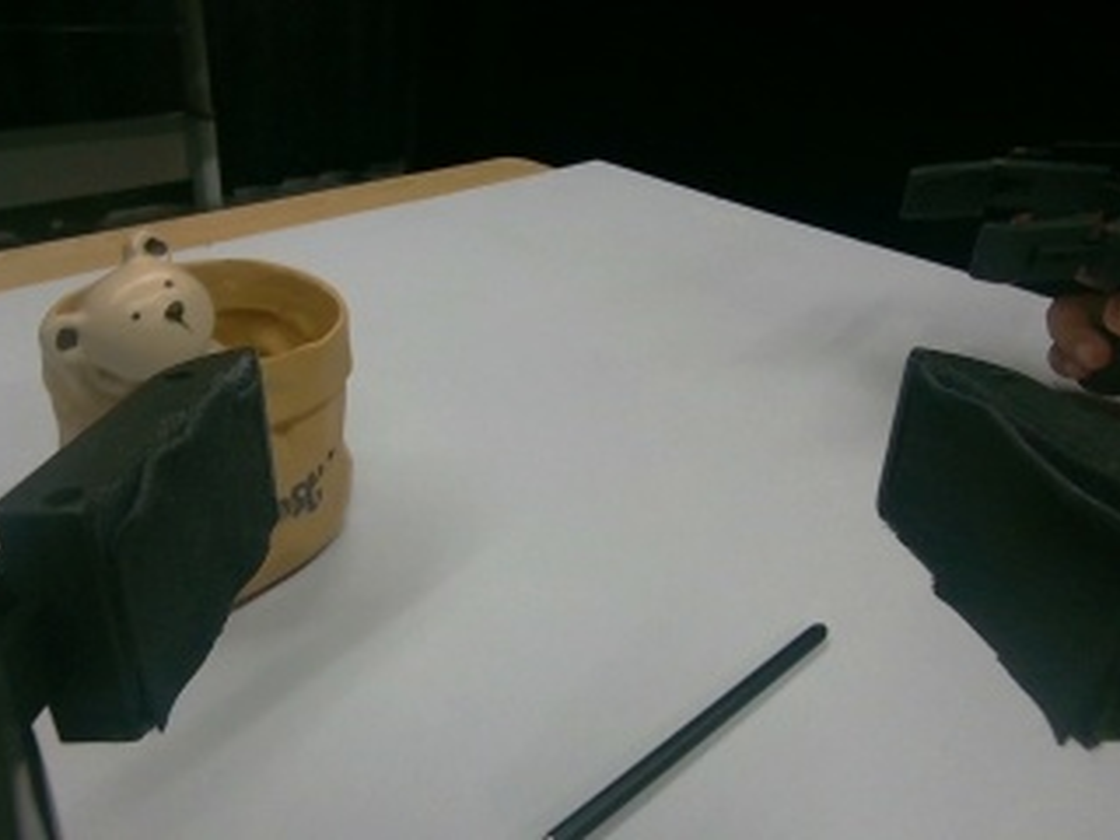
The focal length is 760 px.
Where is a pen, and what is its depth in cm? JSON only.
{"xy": [670, 750], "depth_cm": 19.2}
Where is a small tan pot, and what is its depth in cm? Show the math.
Location: (281, 309)
Opposite edges: (261, 265), (310, 558)
Size in the image = sqrt((310 - 261)^2 + (558 - 265)^2) = 297 px
Actual size ≈ 9.1 cm
Depth = focal length * actual size / size in the image = 760 * 9.1 / 297 = 23.3 cm
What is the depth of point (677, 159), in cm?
112.2
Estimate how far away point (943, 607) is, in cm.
25.6
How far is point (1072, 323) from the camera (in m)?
0.355
